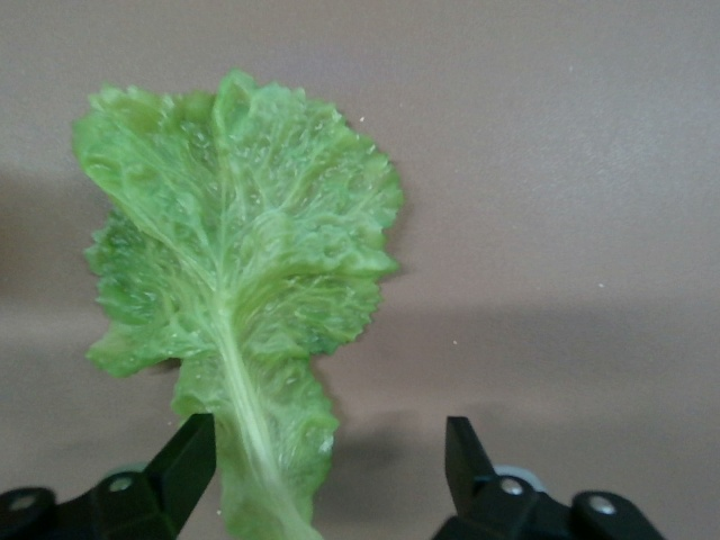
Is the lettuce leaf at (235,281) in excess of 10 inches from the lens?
No.
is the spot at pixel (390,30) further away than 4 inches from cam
Yes.
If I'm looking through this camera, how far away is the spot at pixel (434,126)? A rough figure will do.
About 7 inches.
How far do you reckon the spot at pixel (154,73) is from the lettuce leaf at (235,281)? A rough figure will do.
About 3 inches.
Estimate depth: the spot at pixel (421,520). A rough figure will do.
About 7 inches.
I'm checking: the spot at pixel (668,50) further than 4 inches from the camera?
Yes.
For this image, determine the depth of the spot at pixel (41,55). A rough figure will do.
About 6 inches.
